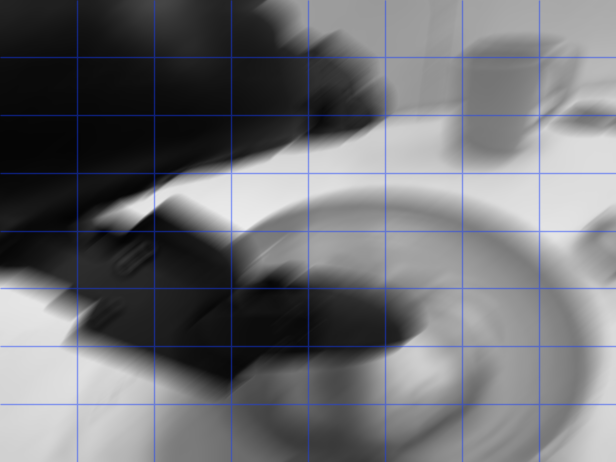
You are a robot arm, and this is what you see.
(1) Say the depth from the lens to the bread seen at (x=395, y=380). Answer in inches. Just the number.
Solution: 5.5
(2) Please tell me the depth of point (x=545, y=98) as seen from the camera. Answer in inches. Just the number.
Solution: 17.0
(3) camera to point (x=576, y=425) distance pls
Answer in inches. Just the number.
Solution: 5.3
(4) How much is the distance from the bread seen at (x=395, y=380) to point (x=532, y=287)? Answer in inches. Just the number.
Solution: 4.5
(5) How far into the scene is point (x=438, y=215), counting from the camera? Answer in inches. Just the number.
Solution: 9.8
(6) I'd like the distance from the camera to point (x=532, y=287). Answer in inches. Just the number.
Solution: 8.1
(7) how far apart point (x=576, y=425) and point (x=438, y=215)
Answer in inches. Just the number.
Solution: 5.5
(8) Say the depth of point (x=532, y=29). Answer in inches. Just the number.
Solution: 15.7
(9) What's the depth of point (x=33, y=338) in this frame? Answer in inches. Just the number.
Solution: 8.6
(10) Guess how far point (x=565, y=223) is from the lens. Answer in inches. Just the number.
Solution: 10.4
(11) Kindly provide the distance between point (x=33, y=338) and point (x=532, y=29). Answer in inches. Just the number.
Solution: 20.4
